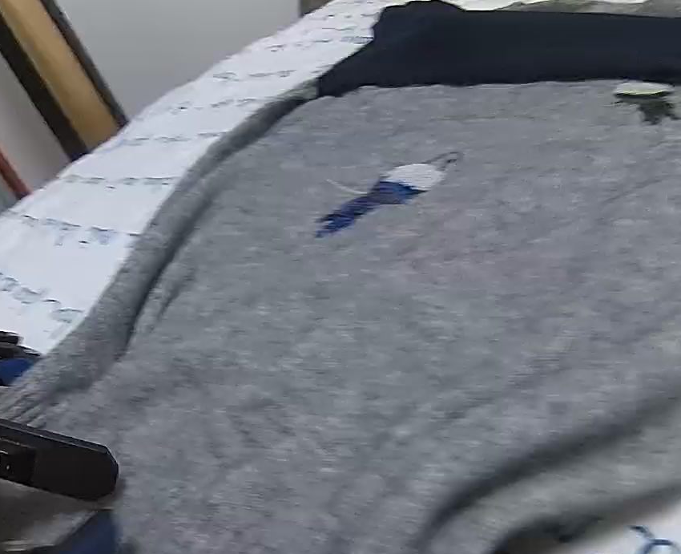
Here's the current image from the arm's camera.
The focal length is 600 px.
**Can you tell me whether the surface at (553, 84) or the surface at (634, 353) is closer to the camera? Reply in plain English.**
From the camera's viewpoint, the closer of the surface at (553, 84) and the surface at (634, 353) is the surface at (634, 353).

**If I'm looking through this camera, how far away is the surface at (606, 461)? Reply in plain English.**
The camera sees the surface at (606, 461) at a depth of 13.5 cm.

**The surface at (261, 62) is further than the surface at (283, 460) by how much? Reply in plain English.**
Seen from the camera, the surface at (261, 62) lies further off than the surface at (283, 460) by about 46.9 cm.

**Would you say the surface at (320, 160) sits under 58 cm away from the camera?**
Yes.

